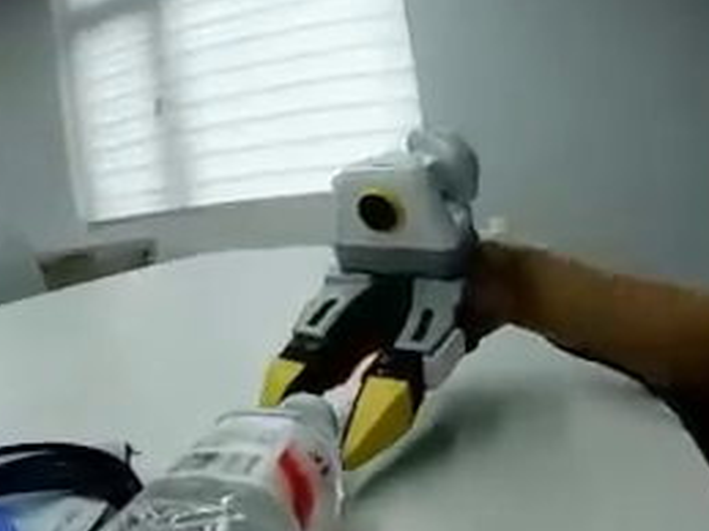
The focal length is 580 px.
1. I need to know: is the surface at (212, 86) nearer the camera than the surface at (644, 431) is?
no
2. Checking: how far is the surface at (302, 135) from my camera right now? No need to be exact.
8 ft
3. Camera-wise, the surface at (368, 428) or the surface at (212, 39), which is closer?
the surface at (368, 428)
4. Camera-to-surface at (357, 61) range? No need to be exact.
7 ft
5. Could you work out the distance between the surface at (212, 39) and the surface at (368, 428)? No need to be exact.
8 ft
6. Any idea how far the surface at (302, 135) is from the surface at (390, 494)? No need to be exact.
7 ft
